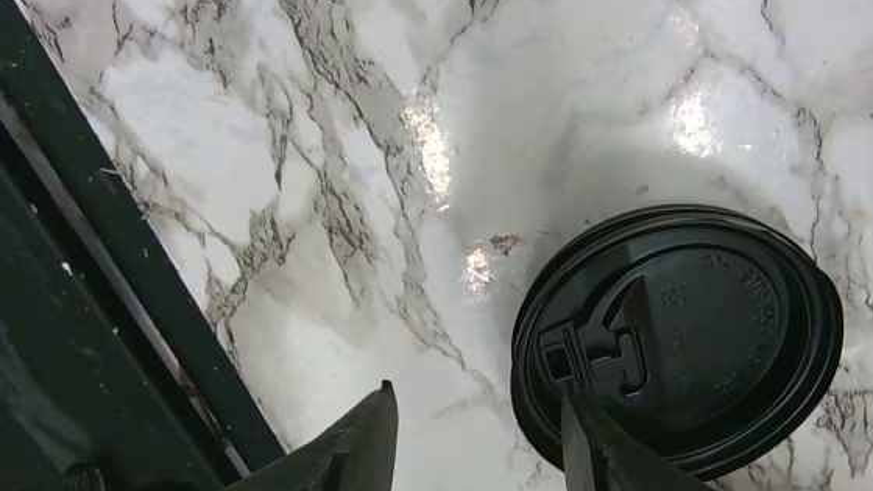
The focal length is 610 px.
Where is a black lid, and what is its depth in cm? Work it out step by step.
Pixel: (683, 312)
Opposite edges: (515, 326), (838, 354)
Size in pixels = √((838 − 515)² + (354 − 326)²) = 324 px
Actual size ≈ 9.0 cm
Distance from the camera = focal length × actual size / size in pixels = 610 × 9.0 / 324 = 16.9 cm
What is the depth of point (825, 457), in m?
0.218
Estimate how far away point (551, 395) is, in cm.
19.0
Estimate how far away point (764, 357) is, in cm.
18.5
